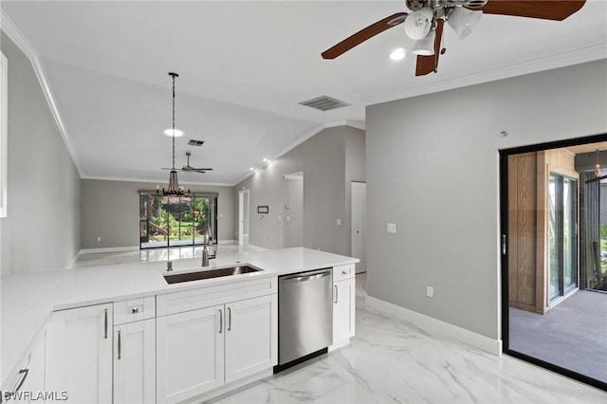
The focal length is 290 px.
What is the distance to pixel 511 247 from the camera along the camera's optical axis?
9.38 feet

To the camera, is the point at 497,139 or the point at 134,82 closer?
the point at 497,139

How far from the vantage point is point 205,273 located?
2459 millimetres

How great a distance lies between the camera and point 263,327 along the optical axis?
2283mm

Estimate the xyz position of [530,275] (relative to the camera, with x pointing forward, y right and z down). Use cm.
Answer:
(279, 215, 70)

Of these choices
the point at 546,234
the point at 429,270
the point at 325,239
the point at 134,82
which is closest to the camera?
the point at 546,234

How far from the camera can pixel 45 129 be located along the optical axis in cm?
382

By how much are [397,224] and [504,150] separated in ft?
4.51

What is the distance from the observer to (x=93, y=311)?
1.65 m

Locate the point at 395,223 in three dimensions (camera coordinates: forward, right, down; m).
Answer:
(3.72, 1.16, 0.27)

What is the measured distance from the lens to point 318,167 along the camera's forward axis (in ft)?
20.5

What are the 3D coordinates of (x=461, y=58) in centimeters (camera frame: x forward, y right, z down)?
(271, 145, -132)

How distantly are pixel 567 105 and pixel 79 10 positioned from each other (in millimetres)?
3986

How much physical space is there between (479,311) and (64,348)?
3.36 m

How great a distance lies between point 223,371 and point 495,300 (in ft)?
8.41

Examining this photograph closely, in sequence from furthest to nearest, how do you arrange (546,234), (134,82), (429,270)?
1. (134,82)
2. (429,270)
3. (546,234)

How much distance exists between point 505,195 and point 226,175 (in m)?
8.41

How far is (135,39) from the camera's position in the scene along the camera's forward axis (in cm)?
265

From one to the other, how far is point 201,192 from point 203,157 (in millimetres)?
3206

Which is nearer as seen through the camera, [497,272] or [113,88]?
[497,272]

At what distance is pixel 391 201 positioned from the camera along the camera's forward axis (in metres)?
3.77

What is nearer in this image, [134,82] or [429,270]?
[429,270]

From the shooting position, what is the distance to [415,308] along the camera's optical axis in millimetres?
3496
